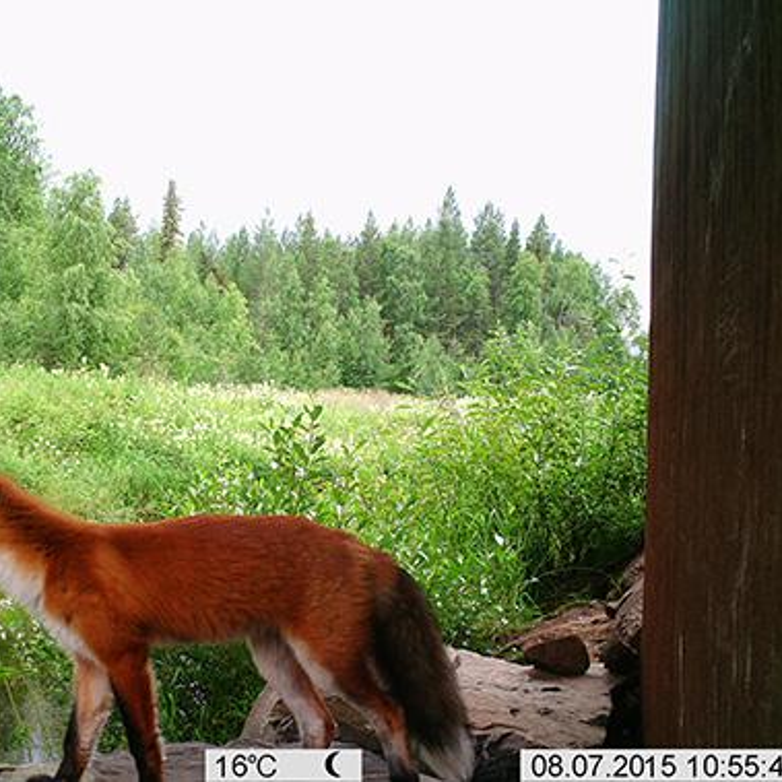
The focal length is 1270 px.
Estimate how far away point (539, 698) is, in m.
2.135
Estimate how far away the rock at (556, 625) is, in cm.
300.2
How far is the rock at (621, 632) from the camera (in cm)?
222.3
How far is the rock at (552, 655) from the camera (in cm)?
232.0
